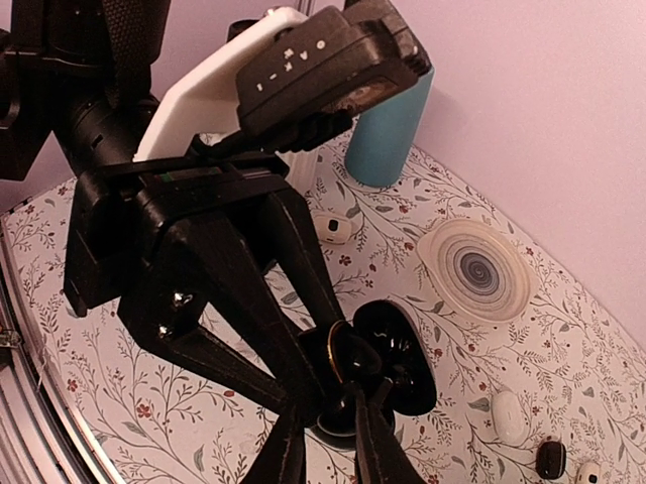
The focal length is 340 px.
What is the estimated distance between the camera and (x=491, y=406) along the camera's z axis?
367 mm

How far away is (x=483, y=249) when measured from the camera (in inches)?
20.27

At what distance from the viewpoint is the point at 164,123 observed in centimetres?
9.4

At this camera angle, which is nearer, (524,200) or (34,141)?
(34,141)

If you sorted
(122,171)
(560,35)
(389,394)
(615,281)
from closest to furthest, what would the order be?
(122,171) < (389,394) < (560,35) < (615,281)

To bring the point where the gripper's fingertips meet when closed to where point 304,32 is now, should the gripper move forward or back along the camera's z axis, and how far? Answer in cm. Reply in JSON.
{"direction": "back", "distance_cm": 1.9}

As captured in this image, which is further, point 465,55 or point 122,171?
point 465,55

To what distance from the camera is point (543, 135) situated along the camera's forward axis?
1.548 ft

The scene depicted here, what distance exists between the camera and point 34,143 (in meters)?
0.130

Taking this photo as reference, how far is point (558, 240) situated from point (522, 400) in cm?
31.8

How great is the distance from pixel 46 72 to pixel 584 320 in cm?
73.5

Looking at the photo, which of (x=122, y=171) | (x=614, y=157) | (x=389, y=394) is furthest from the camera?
(x=614, y=157)

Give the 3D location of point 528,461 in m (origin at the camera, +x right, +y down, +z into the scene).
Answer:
(0.261, 0.284, 0.324)

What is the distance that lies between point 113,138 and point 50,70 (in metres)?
0.048

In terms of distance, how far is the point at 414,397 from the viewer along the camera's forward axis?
0.123m

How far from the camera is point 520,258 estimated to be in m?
0.513

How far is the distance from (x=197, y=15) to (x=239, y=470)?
0.687 m

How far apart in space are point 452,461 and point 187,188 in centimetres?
39.6

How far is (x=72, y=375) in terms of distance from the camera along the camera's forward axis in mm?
294

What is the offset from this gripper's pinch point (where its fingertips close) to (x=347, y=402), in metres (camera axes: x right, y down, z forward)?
(0.006, 0.001, 0.010)

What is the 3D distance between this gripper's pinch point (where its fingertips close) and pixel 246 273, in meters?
0.049

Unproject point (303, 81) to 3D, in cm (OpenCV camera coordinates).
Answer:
(-0.5, -3.9, 7.8)

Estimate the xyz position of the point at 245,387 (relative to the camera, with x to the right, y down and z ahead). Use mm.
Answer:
(-28, 52, 113)

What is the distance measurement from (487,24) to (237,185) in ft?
1.781

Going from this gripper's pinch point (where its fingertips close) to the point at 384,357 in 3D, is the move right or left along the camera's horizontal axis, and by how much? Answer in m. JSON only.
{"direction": "right", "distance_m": 0.021}

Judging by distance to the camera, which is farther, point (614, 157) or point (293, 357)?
point (614, 157)

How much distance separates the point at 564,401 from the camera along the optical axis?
0.381 meters
